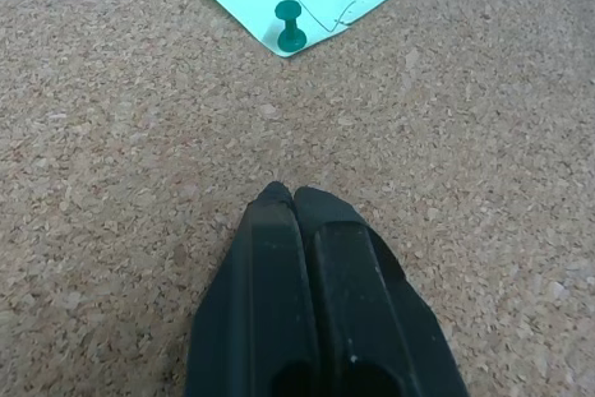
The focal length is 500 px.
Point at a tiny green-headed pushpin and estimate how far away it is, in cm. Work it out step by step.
Pixel: (291, 38)
Opposite edges: (288, 0), (292, 51)
Apparent size = sqrt((292 - 288)^2 + (51 - 0)^2) = 51 px
Actual size ≈ 1.4 cm
Distance from the camera = focal length * actual size / apparent size = 500 * 1.4 / 51 = 13.7 cm
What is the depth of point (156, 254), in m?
0.10
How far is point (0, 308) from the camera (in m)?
0.09
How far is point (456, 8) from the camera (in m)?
0.15
